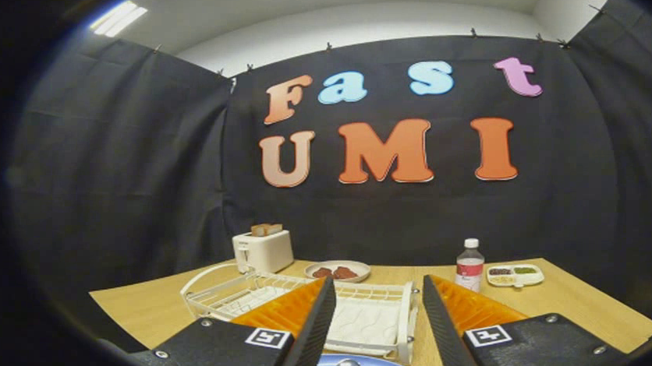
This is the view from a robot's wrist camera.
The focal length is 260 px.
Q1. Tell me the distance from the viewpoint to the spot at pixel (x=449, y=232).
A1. 809 millimeters.

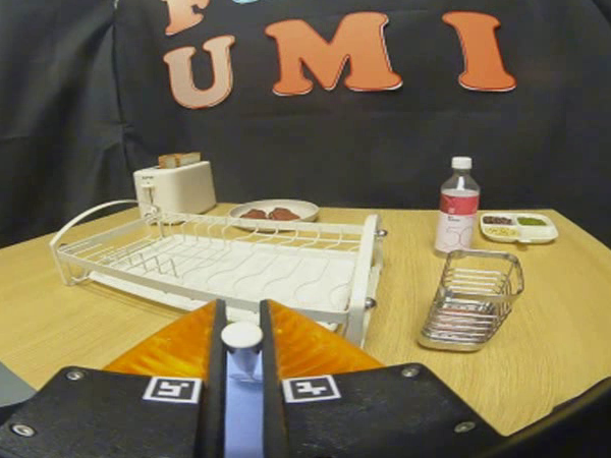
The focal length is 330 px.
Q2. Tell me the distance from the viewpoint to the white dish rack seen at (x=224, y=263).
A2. 513 millimeters.

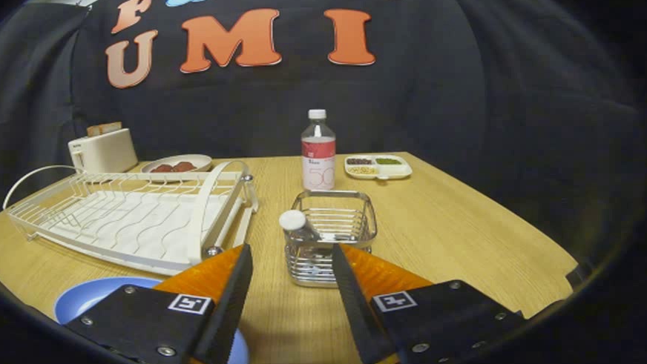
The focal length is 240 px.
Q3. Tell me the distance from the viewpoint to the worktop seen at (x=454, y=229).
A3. 346 millimeters.

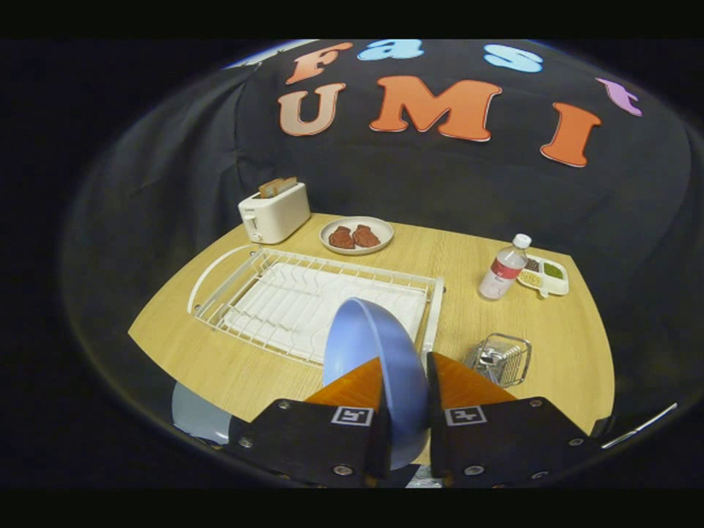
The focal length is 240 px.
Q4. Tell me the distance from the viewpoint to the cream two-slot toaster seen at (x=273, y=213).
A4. 590 millimeters.

